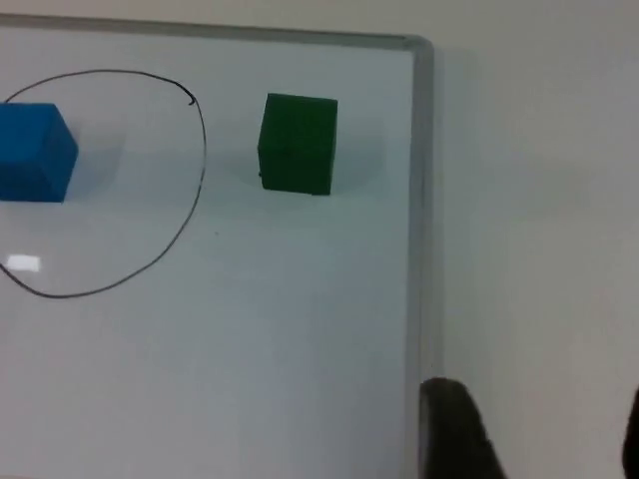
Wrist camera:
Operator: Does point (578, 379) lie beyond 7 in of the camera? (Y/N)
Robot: Y
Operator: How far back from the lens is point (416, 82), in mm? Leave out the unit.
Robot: 500
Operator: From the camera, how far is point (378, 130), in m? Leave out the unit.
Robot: 0.475
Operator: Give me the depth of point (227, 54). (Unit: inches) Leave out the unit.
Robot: 20.4
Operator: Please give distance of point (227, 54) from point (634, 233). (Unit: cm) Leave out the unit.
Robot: 34.8
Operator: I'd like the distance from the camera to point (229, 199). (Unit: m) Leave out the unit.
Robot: 0.445
